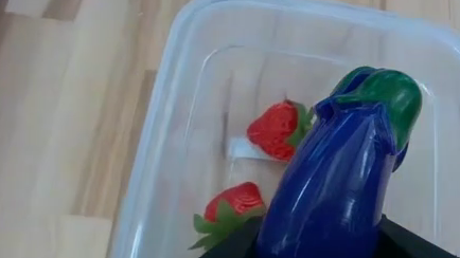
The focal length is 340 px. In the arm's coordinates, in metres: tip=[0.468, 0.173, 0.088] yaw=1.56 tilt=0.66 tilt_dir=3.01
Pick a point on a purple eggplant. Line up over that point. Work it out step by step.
Purple eggplant: at (334, 206)
Where the gripper would land: (313, 231)
Offset right in the image ≈ 0.000 m
Offset up in the image ≈ 0.002 m
Image right, in the arm's axes = (cos(yaw), sin(yaw)) = (cos(1.56), sin(1.56)) = (0.011, 1.000)
Image up, in the arm's axes = (-sin(yaw), cos(yaw)) = (-1.000, 0.011)
Move = offset right * image right + offset up * image up = 0.000 * (0.011, 1.000) + 0.002 * (-1.000, 0.011) = (-0.002, 0.000) m
Goal = tip + move = (0.468, 0.173) + (-0.002, 0.000) = (0.466, 0.173) m
Distance to move = sqrt((-0.002)^2 + 0.000^2) = 0.002 m
Lined up to begin with (within 0.02 m)? 0.002 < 0.02, so yes
